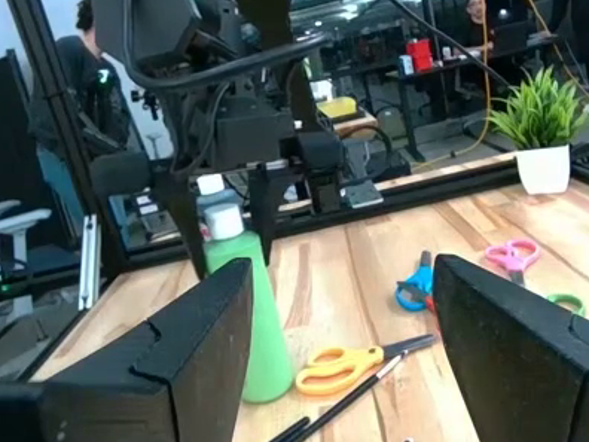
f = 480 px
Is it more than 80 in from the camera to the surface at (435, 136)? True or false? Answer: true
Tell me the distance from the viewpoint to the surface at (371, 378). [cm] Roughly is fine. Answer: Its depth is about 40 cm.
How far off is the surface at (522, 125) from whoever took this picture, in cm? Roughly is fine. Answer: Its depth is about 66 cm.
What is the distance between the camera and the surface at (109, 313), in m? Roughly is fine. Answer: The surface at (109, 313) sits about 0.66 m away.
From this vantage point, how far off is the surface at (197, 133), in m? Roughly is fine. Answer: About 0.31 m.
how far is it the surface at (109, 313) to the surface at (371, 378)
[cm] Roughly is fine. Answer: Roughly 41 cm.
